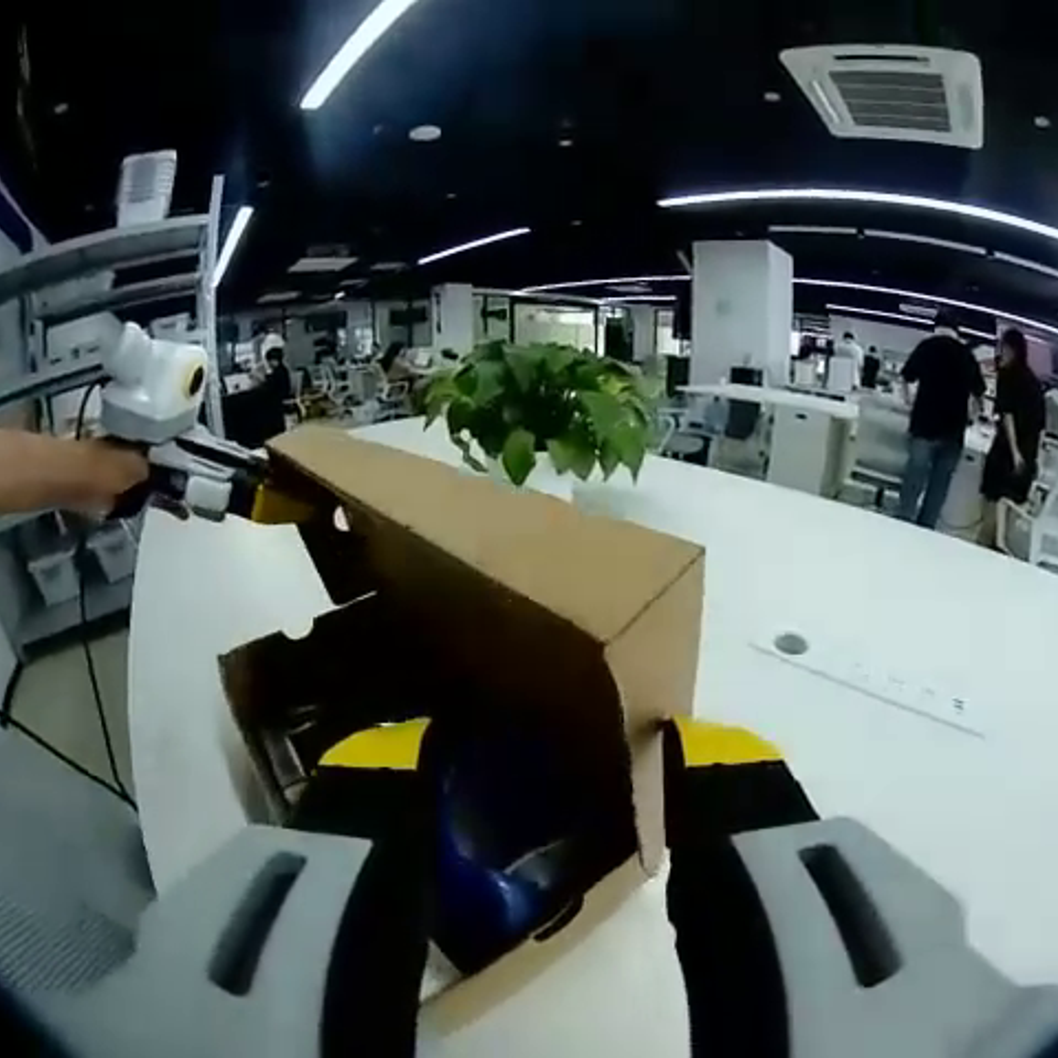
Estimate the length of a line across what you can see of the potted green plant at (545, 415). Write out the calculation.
Physical span ≈ 35.5 cm
Opposite edges: (425, 411), (652, 419)
Apparent span = √((652 - 425)² + (419 - 411)²) = 227 px
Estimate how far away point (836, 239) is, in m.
3.77
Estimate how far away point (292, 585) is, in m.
0.56
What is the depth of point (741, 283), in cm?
453.7
